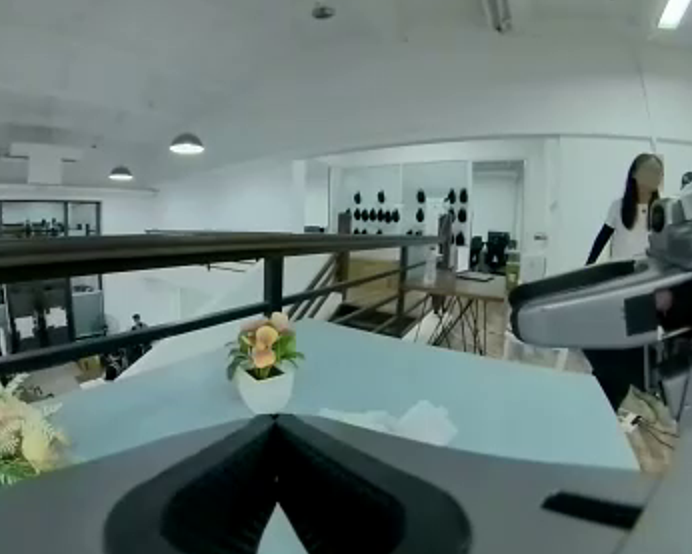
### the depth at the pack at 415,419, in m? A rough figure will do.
About 0.4 m

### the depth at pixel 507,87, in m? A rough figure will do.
About 2.9 m

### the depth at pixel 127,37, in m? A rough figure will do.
About 2.2 m

